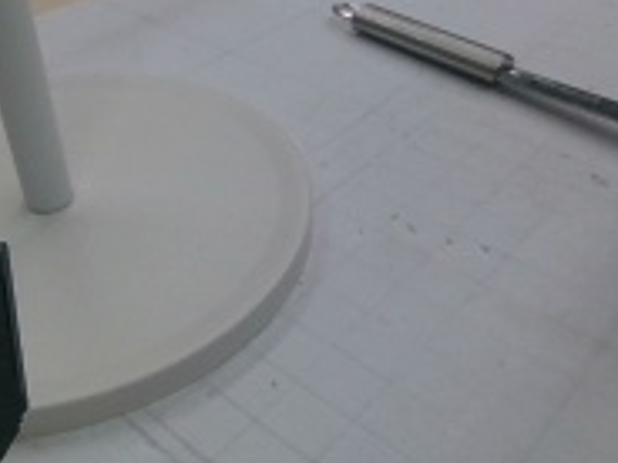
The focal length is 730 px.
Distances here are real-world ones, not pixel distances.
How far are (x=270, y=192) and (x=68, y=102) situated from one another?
4.81 inches

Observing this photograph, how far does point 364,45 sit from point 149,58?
12.3 centimetres

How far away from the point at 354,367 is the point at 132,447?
7.6cm

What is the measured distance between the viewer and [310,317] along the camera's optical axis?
0.855ft

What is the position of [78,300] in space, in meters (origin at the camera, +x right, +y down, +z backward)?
(-0.080, 0.024, -0.252)

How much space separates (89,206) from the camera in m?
0.291

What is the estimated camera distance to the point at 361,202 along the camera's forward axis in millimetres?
311

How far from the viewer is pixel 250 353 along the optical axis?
24.8 centimetres

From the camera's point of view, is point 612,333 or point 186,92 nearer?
point 612,333

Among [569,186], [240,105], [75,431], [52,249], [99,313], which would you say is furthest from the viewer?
[240,105]

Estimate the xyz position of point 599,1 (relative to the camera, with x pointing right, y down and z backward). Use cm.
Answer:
(18.6, -14.8, -47.0)

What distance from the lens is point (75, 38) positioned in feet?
1.415

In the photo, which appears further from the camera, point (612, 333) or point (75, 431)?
point (612, 333)

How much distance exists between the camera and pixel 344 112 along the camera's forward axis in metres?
0.366

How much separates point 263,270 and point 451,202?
94mm

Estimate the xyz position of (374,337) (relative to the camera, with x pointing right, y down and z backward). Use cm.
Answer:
(2.3, 3.7, -25.4)

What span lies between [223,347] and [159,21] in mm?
272

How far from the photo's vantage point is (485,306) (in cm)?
26.5

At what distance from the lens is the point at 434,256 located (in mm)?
286

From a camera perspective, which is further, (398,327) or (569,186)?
(569,186)

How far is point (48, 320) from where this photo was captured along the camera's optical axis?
245 mm

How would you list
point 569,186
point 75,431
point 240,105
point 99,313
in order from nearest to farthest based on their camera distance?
point 75,431, point 99,313, point 569,186, point 240,105

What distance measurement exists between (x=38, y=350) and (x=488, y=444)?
0.476 ft
